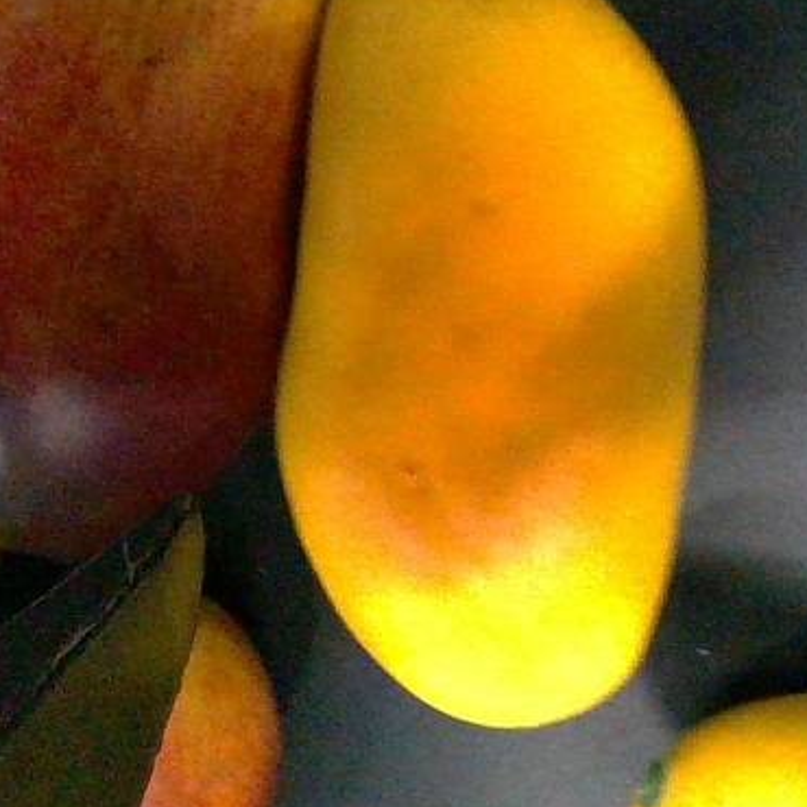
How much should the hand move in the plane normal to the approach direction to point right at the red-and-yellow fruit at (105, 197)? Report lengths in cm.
6.1 centimetres to the left / 2.7 centimetres up.

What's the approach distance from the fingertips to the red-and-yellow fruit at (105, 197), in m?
About 0.037 metres.

